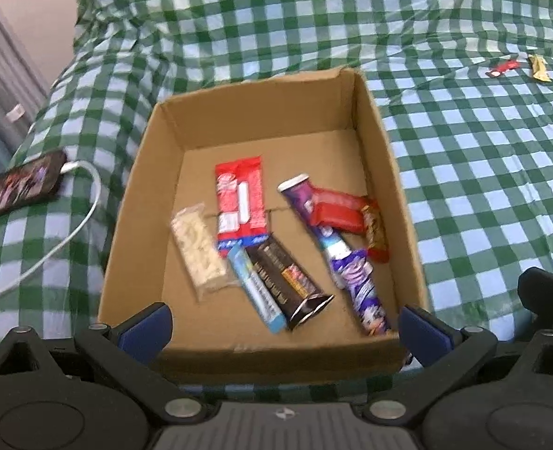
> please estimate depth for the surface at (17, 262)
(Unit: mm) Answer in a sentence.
The distance between the lens and the surface at (17, 262) is 296 millimeters.
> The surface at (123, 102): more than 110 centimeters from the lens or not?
no
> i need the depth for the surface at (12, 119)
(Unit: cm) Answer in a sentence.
Relative to the camera, the surface at (12, 119) sits at a depth of 64.6 centimeters.
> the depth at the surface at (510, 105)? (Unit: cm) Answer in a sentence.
The camera is separated from the surface at (510, 105) by 48.2 centimeters.
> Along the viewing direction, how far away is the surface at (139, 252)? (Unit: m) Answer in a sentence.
The surface at (139, 252) lies at roughly 0.359 meters from the camera.
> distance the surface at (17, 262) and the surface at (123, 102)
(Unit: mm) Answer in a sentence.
The distance of the surface at (17, 262) from the surface at (123, 102) is about 309 millimeters.
